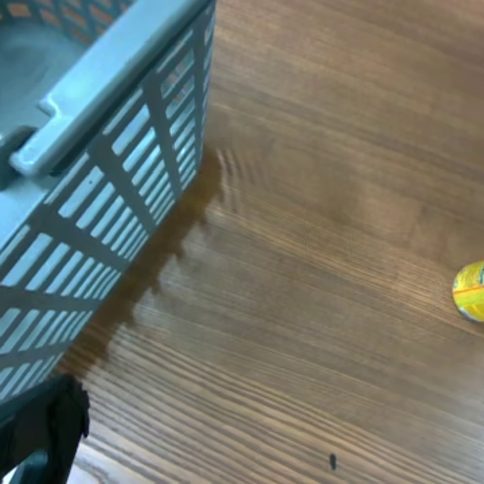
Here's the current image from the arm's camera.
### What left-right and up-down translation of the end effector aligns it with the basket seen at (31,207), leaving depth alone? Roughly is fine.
8 cm left; 2 cm up

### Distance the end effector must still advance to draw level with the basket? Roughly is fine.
5 cm

